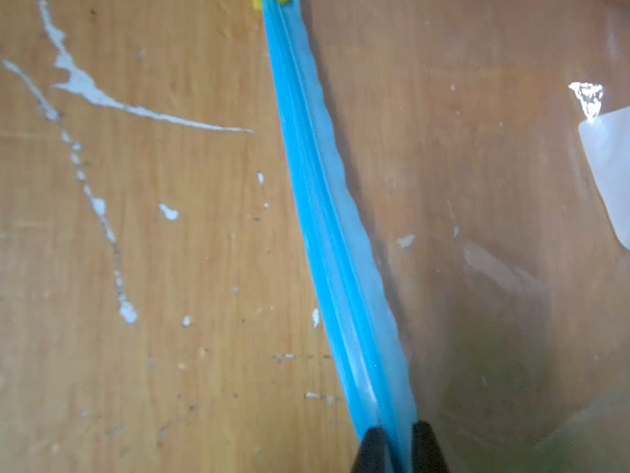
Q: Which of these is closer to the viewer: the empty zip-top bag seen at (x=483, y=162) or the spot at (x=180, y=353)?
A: the spot at (x=180, y=353)
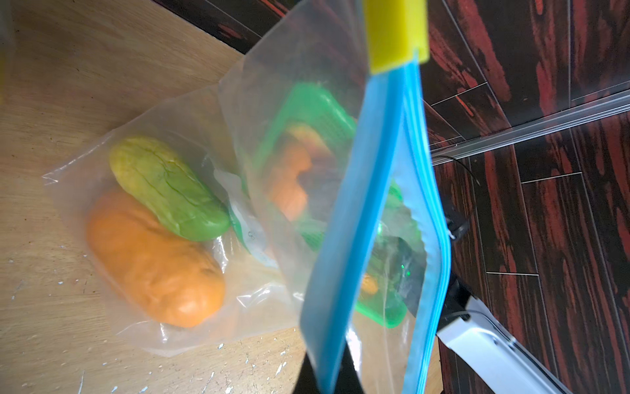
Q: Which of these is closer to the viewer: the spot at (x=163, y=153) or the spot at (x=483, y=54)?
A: the spot at (x=163, y=153)
